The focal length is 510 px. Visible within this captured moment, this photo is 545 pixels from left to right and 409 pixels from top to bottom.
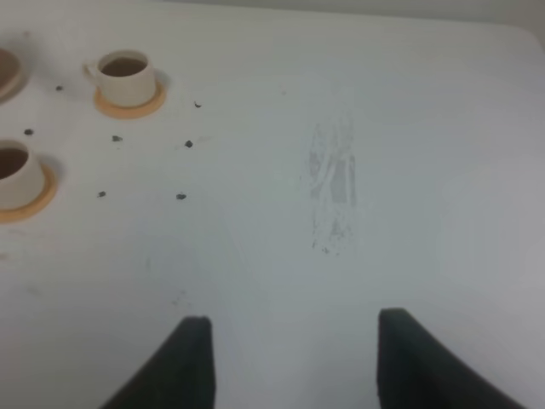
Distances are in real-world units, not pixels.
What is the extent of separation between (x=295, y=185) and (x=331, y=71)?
184 mm

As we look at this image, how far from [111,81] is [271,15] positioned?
0.840 ft

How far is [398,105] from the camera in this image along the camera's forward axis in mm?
543

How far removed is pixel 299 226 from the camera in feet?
1.419

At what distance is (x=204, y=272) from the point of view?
1.313 feet

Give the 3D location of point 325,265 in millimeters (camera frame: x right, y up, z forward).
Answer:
(44, -46, 407)

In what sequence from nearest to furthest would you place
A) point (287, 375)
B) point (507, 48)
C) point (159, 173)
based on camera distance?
point (287, 375), point (159, 173), point (507, 48)

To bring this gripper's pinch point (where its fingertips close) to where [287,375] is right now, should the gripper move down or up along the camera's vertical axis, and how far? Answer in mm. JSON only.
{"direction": "down", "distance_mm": 82}

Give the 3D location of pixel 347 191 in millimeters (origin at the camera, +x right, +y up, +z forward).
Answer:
(69, 15, 460)

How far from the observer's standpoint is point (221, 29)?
25.00 inches

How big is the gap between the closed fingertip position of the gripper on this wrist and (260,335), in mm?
254

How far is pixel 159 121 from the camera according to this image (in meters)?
0.519

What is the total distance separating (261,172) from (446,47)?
1.005 ft

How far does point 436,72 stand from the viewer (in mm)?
584

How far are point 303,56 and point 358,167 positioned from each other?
0.616 ft

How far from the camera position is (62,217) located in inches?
17.06

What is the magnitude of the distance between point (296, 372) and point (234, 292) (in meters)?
0.076

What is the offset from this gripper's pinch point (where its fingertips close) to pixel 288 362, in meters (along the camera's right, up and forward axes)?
(0.008, -0.075, 0.234)

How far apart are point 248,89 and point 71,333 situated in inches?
12.28

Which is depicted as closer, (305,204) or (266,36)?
(305,204)

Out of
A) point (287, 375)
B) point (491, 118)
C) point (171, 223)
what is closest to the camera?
point (287, 375)

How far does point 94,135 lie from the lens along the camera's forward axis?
1.644ft

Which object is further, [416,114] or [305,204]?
[416,114]

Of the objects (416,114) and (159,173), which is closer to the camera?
(159,173)

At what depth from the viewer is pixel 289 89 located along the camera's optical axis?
1.827 ft

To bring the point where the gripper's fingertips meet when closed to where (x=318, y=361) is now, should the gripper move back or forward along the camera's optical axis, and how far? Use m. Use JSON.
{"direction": "forward", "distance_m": 0.235}

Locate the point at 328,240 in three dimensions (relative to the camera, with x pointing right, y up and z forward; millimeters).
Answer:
(48, -27, 423)
